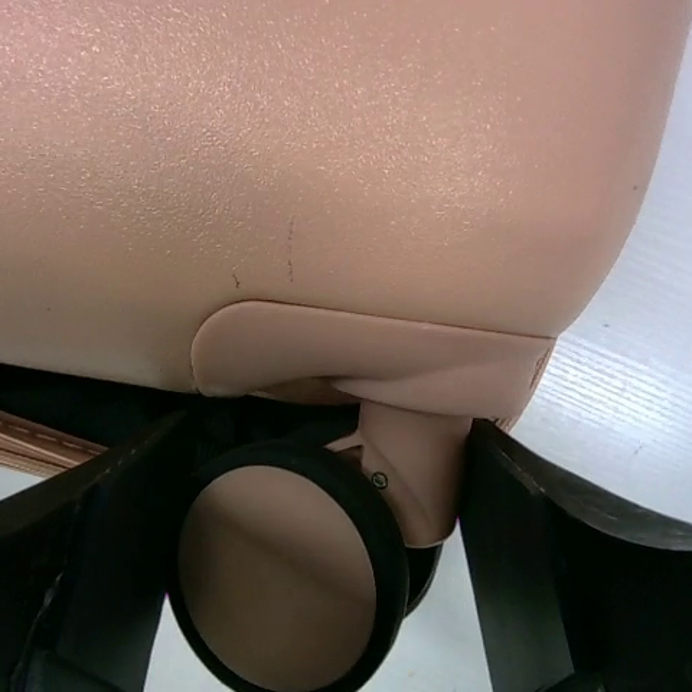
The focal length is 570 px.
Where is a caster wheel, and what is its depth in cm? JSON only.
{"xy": [289, 590], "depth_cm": 12.2}
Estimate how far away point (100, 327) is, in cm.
11.3
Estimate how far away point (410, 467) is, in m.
0.13
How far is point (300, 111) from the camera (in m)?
0.09
